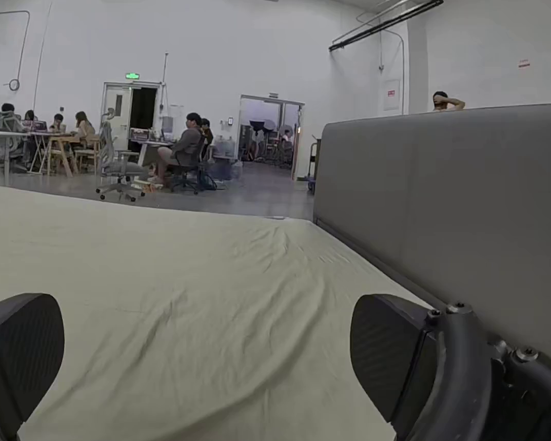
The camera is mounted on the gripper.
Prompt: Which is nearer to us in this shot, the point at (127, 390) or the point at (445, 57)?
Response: It looks like the point at (127, 390) is nearer.

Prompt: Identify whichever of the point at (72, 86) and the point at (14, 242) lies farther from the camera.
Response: That would be the point at (72, 86).

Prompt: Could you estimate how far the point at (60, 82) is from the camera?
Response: Somewhere near 5.26 m.

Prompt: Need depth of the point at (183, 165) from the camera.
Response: Looks like 4.29 m.

